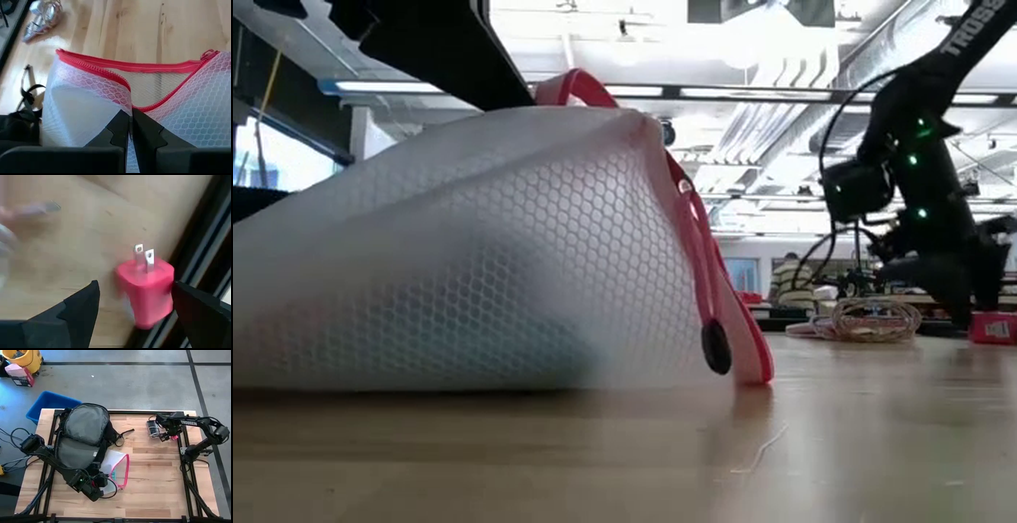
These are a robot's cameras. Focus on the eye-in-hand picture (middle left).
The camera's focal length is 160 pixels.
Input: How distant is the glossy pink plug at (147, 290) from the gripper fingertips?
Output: about 1.2 centimeters
